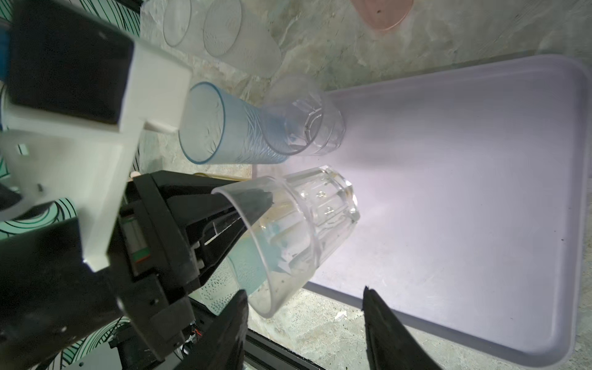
**Question:** xyz of the frosted tumbler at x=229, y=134 relative to the camera, in centimetres, axes x right, y down, z forward.
**Answer:** -7.6, -4.6, 21.1

